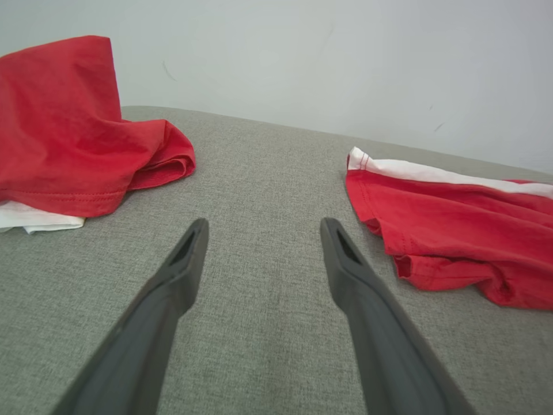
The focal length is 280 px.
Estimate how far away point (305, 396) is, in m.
0.130
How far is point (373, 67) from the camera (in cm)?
48.6
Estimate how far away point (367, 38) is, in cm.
46.4
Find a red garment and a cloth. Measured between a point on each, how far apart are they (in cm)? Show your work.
Red garment: pixel (62, 156), depth ≈ 19.6 cm
Cloth: pixel (11, 214), depth ≈ 18.7 cm
Gap across the image ≈ 5.1 cm
Depth gap = 19.6 − 18.7 = 0.9 cm
Distance = √(gap across the image² + depth gap²) = √(5.1² + 0.9²) = 5.2 cm
